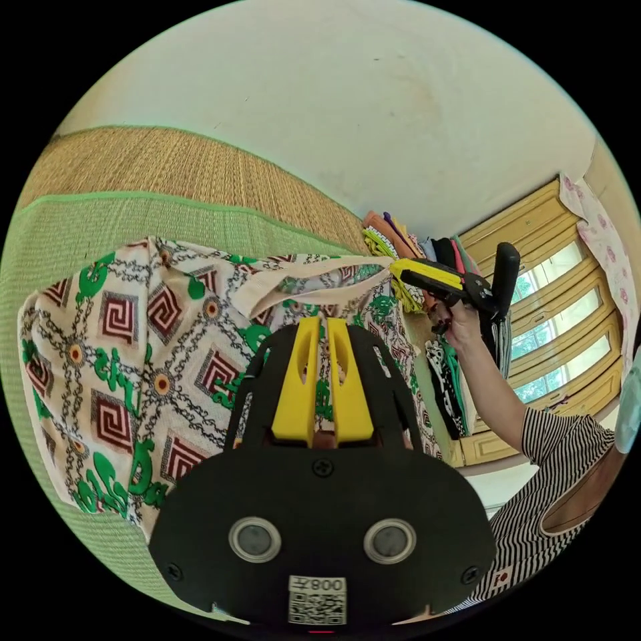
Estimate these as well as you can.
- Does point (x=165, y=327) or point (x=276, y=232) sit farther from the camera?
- point (x=276, y=232)
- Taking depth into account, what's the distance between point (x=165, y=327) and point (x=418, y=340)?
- 72.8 centimeters
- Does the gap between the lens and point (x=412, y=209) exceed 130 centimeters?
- no
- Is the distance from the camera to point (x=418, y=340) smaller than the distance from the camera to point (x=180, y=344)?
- no
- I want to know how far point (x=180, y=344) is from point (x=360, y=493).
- 18.7 centimeters
